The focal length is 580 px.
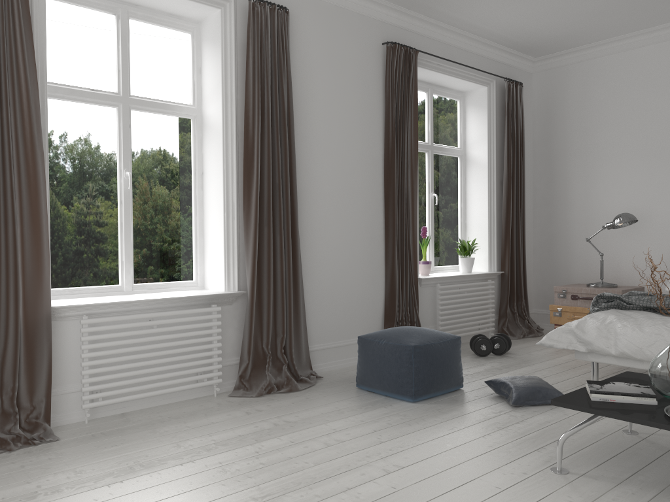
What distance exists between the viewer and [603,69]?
5971 mm

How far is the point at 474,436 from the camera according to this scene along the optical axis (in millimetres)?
3004

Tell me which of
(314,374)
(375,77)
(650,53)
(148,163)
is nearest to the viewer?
(148,163)

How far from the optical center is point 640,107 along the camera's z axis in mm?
5705

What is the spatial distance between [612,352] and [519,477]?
1.53 meters

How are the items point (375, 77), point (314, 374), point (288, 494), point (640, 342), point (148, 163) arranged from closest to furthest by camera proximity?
point (288, 494) → point (640, 342) → point (148, 163) → point (314, 374) → point (375, 77)

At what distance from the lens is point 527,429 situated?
3.11m

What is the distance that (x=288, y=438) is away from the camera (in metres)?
3.00

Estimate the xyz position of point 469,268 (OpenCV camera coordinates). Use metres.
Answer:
(1.37, 0.18, 5.93)

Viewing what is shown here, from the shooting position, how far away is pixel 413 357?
143 inches

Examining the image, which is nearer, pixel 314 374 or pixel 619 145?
pixel 314 374

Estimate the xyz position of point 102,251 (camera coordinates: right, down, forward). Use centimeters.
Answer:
(-151, 1, 376)

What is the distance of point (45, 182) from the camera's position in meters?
3.11

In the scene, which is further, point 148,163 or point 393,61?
point 393,61

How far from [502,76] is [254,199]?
340 centimetres

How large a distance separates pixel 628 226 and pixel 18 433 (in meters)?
5.50

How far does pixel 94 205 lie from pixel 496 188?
4019 mm

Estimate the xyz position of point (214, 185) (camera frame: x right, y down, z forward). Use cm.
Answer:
(-84, -46, 406)

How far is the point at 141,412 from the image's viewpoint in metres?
3.48

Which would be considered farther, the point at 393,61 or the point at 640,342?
the point at 393,61

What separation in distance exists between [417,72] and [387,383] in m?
3.14

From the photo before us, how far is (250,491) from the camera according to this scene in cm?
237

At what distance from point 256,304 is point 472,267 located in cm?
274
